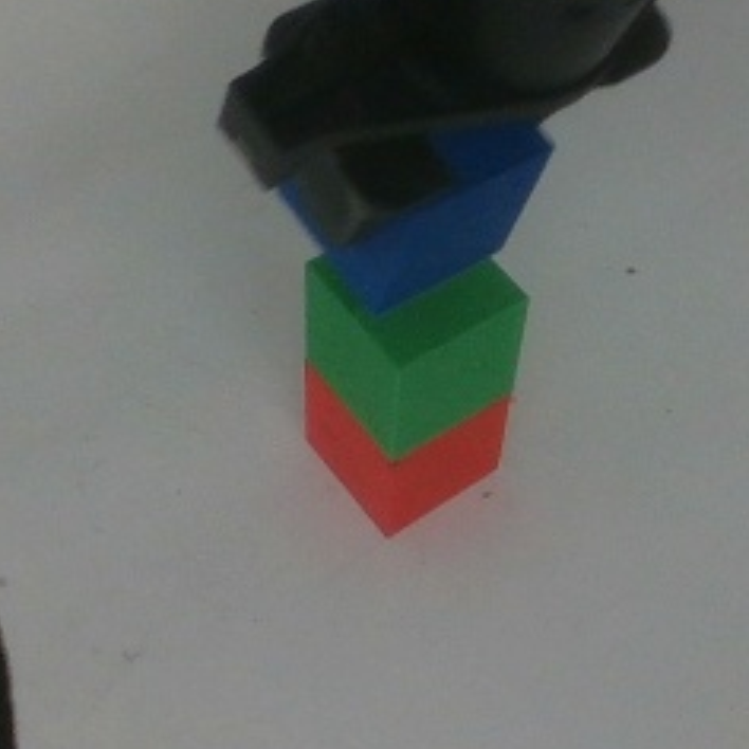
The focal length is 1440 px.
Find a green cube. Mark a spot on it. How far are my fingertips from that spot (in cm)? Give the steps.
Where the fingertips would meet: pixel (446, 695), depth ≈ 11.9 cm
Green cube: pixel (417, 363), depth ≈ 42.9 cm
Forward = object depth - fingertip depth = 42.9 - 11.9 = 31.0 cm
Right of the fingertips ≈ 0.2 cm
Down from the fingertips ≈ -1.9 cm
Total distance = sqrt(forward^2 + right^2 + down^2) = sqrt(31.0^2 + 0.2^2 + (-1.9)^2) = 31.1 cm
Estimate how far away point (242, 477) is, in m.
0.520
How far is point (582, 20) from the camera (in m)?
0.311
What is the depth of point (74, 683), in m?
0.468
